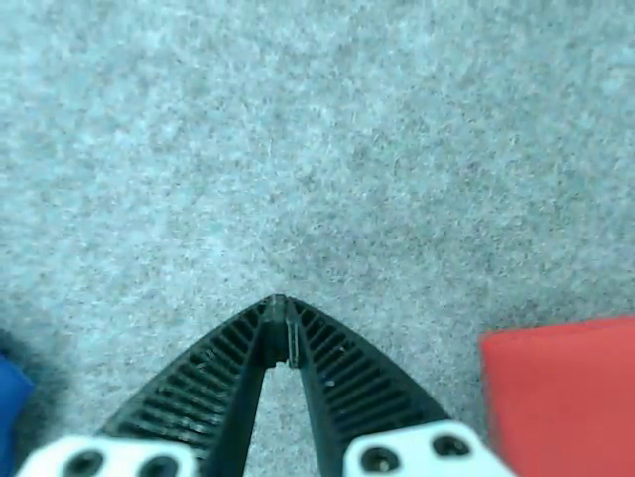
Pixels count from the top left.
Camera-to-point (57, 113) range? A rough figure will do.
5 inches
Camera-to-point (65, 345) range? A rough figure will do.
6 inches
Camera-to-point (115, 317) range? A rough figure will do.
5 inches
